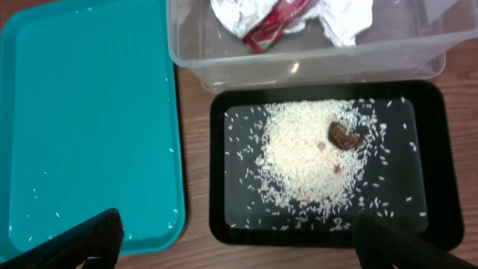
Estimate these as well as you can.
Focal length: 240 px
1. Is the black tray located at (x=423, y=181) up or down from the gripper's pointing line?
Move down.
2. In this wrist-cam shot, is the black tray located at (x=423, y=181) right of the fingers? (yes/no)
yes
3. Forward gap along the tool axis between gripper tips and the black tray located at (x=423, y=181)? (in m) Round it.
0.17 metres along the approach axis.
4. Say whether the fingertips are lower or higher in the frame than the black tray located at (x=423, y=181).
In the frame, the fingertips appear lower than the black tray located at (x=423, y=181).
